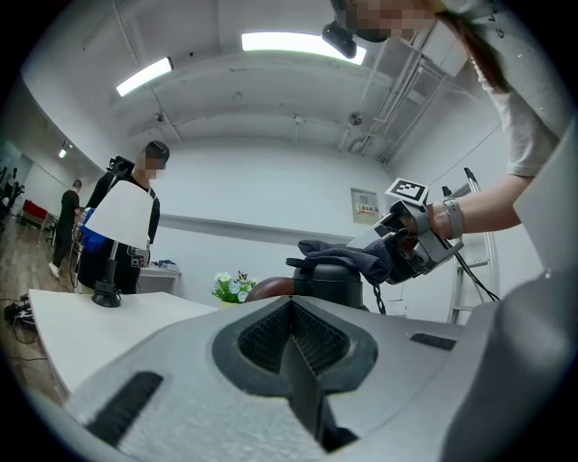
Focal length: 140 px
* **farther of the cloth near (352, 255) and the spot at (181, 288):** spot at (181, 288)
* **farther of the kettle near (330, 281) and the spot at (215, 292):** spot at (215, 292)
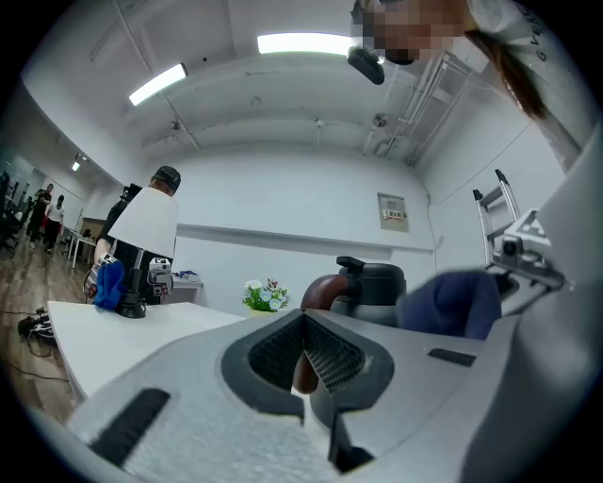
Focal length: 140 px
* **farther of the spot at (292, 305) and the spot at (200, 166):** spot at (200, 166)
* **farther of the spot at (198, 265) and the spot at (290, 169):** spot at (290, 169)
